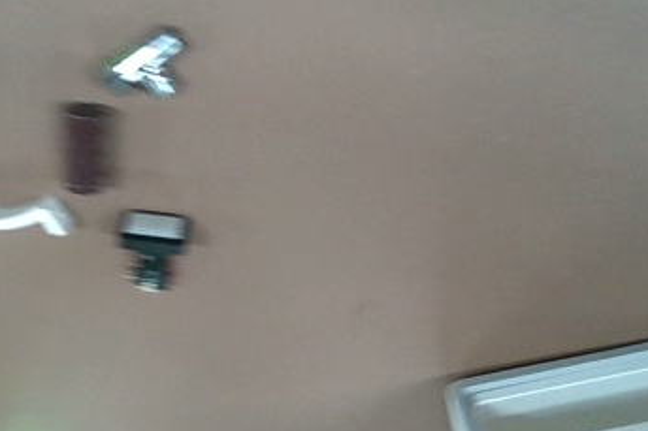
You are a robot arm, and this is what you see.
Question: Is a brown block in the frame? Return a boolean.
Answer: True

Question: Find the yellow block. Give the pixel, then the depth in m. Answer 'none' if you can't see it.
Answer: none

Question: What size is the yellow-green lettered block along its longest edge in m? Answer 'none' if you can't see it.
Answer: none

